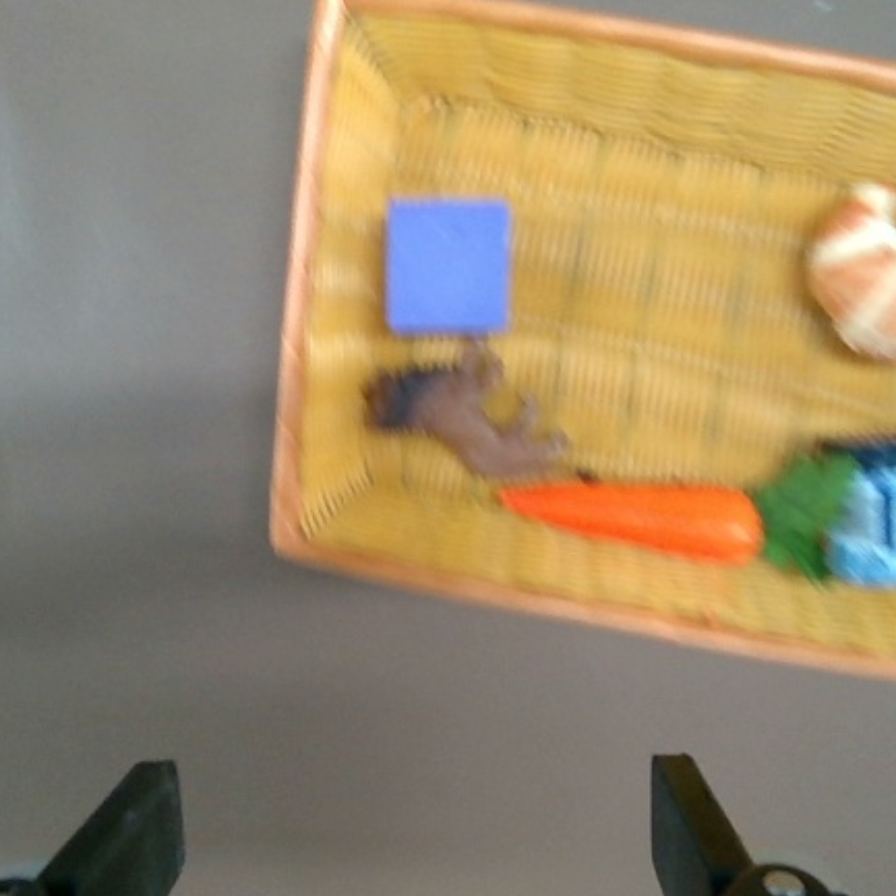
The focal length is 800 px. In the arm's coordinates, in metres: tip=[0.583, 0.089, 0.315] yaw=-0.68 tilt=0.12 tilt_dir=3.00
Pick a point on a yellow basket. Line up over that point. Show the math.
Yellow basket: at (667, 164)
Where the gripper would land: (504, 485)
Gap right in the picture ~ 0.090 m
Gap up in the picture ~ 0.176 m
Picture right, in the arm's axes = (cos(yaw), sin(yaw)) = (cos(-0.68), sin(-0.68)) = (0.778, -0.629)
Picture up, in the arm's axes = (-sin(yaw), cos(yaw)) = (0.629, 0.778)
Move = gap right * picture right + gap up * picture up = 0.090 * (0.778, -0.629) + 0.176 * (0.629, 0.778) = (0.181, 0.080) m
Target = tip + move = (0.583, 0.089) + (0.181, 0.080) = (0.764, 0.169) m
Distance to move = sqrt(0.181**2 + 0.080**2) = 0.198 m
Lined up before the move (within 0.02 m)? 0.198 >= 0.02, so no
